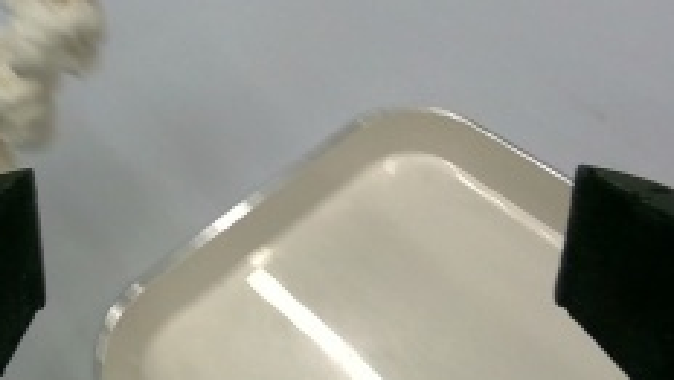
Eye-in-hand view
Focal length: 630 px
Measured from the camera, the tray at (384, 288) is 21 cm away.
Looking at the spot at (443, 102) and the spot at (605, 274), the camera sits closer to the spot at (605, 274).
The nearer to the camera, of the spot at (149, 100) and the spot at (364, 245), is the spot at (364, 245).
The camera is separated from the spot at (579, 85) by 25 cm.
The estimated depth of the spot at (562, 134) from the camera is 24 cm.
The spot at (495, 73) is at a depth of 26 cm.
